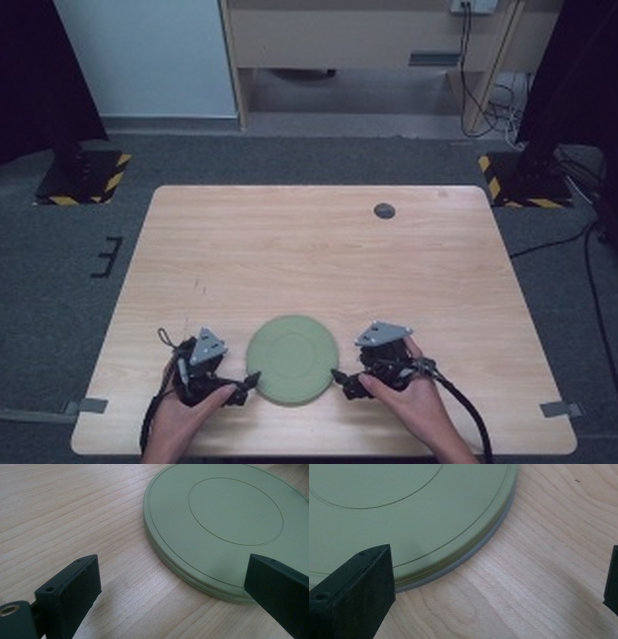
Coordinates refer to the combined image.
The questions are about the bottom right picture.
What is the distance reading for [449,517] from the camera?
0.12 metres

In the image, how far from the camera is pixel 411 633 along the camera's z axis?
0.366ft

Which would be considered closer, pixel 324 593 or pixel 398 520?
pixel 324 593

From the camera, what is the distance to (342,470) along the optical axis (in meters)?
0.14

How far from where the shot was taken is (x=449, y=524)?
4.86 inches

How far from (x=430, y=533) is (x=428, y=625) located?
0.04 metres

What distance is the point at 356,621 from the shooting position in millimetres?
68

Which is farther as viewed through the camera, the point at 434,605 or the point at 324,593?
the point at 434,605

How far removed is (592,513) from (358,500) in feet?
0.42

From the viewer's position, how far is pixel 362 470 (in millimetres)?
142

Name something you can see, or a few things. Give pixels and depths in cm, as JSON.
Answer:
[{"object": "plate", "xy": [375, 489], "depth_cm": 13.6}]

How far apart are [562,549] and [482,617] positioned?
5.2cm

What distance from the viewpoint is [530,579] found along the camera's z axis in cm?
11.6

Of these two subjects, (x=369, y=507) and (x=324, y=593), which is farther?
(x=369, y=507)

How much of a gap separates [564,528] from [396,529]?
0.286 ft

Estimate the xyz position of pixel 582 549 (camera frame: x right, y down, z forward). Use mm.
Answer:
(60, -1, 120)

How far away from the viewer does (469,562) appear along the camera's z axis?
0.12 metres

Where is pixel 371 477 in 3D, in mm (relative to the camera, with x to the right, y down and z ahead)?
(-52, -42, 139)
